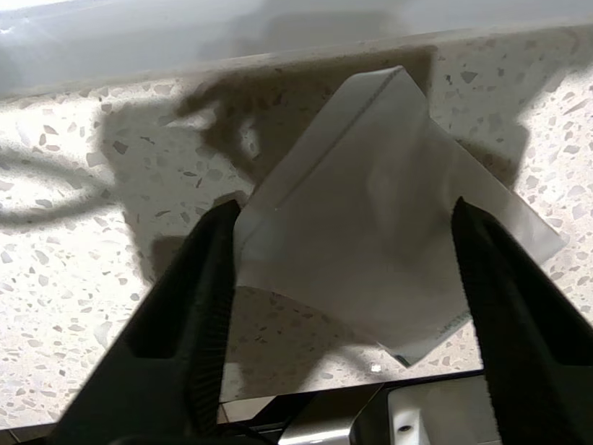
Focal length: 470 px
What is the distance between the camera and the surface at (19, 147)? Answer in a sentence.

The camera sees the surface at (19, 147) at a depth of 12.8cm.

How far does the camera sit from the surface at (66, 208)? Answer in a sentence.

From where the picture was taken, the surface at (66, 208) is about 13.9cm away.

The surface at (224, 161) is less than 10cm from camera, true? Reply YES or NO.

NO.

